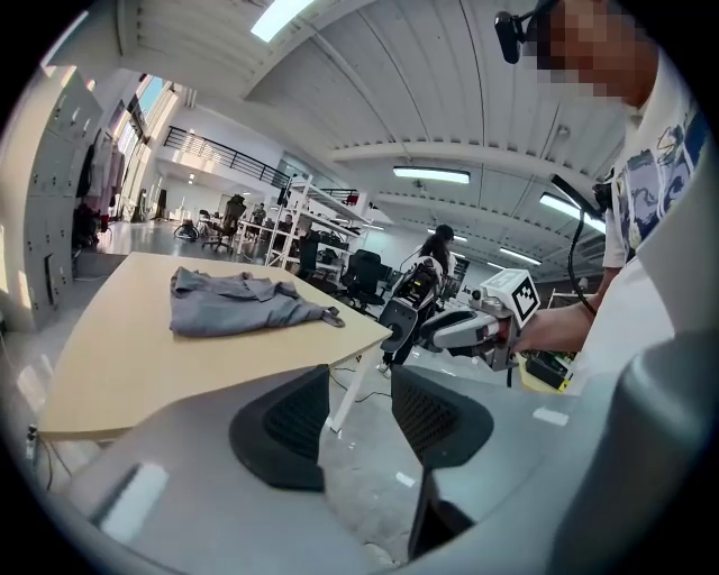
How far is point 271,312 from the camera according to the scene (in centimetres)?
45.8

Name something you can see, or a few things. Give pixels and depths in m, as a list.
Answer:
- garment (236, 302): 0.481 m

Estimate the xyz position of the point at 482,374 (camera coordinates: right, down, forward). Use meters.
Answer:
(2.016, 1.432, 2.169)

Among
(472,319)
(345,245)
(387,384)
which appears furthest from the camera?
(345,245)

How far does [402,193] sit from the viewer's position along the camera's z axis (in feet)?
12.994

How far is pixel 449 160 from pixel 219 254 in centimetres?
436.4

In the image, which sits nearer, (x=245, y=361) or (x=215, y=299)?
(x=245, y=361)

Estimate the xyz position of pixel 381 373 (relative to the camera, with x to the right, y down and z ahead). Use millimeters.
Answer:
(252, 902, 1611)

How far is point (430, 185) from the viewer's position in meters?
3.057

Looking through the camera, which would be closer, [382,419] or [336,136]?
[382,419]

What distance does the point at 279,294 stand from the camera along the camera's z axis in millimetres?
643

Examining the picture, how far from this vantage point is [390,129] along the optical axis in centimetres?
185.7

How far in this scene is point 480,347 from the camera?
0.247m

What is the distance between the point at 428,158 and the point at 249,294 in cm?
302.5

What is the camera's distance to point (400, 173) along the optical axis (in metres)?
2.384

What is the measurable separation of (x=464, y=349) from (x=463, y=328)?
3.08 inches

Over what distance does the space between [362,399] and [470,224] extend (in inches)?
192.21

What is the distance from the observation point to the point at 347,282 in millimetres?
3407
